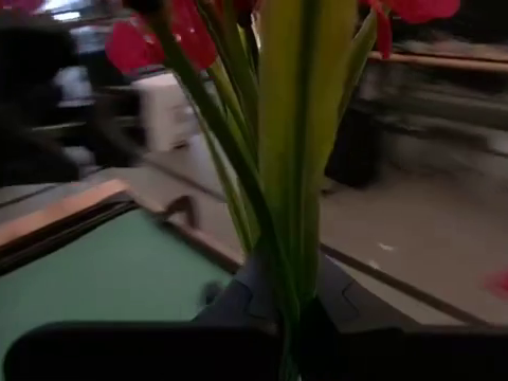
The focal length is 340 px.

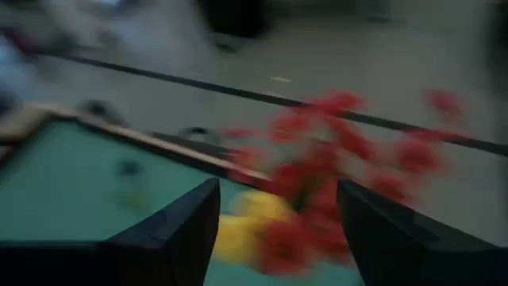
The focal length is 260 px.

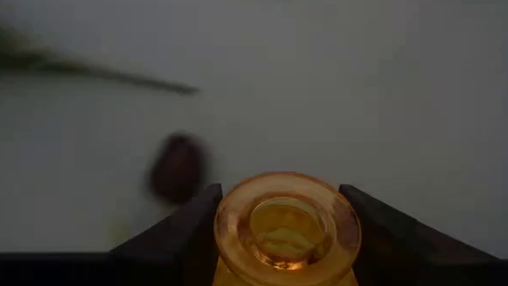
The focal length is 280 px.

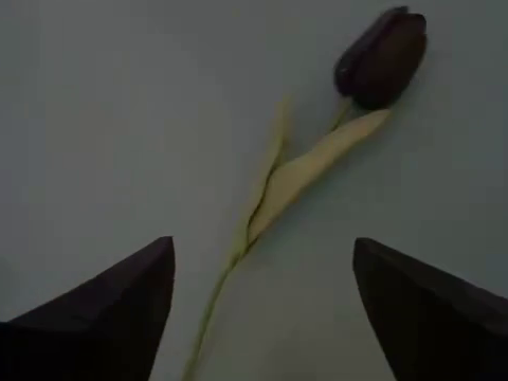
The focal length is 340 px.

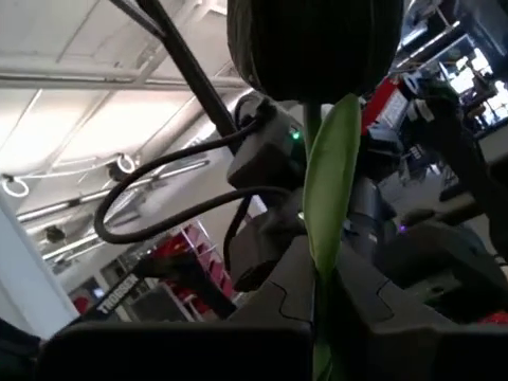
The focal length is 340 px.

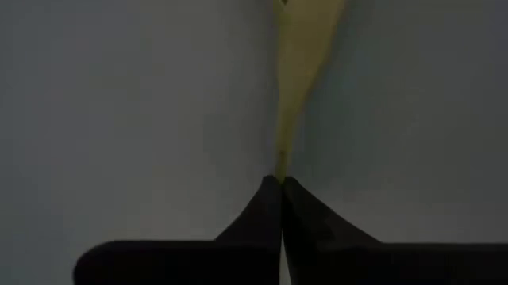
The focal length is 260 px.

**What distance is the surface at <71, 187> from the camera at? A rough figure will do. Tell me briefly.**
Looks like 13 cm.

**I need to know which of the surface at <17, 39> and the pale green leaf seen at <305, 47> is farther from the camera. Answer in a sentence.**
The surface at <17, 39> is farther.

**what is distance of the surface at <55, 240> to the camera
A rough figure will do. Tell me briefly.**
Maybe 15 cm.

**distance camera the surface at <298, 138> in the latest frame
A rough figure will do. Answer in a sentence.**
I'd estimate 10 cm.

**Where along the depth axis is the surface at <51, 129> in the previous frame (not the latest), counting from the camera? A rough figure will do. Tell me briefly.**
Depth: 373 cm.

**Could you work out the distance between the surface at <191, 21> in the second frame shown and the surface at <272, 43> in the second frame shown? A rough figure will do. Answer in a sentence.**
That's roughly 107 cm.

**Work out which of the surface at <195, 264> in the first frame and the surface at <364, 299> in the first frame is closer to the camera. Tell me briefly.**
Should be the surface at <364, 299> in the first frame.

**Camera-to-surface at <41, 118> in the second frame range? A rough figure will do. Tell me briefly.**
Close to 75 cm.

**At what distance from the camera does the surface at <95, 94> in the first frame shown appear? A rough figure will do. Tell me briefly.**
Somewhere near 28 cm.

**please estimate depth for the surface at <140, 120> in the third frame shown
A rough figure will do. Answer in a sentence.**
Its depth is about 21 cm.

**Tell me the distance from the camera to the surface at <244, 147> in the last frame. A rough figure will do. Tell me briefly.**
Roughly 10 cm from the viewpoint.

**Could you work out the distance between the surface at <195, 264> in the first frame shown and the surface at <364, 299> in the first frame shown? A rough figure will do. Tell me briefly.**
~57 cm

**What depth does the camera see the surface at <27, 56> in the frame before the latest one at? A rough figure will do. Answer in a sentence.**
That's 294 cm.

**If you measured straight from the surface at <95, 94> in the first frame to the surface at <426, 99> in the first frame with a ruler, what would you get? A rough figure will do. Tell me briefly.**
About 264 cm, straight-line.

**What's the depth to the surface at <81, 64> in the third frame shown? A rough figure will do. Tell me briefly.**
Estimated at 24 cm.

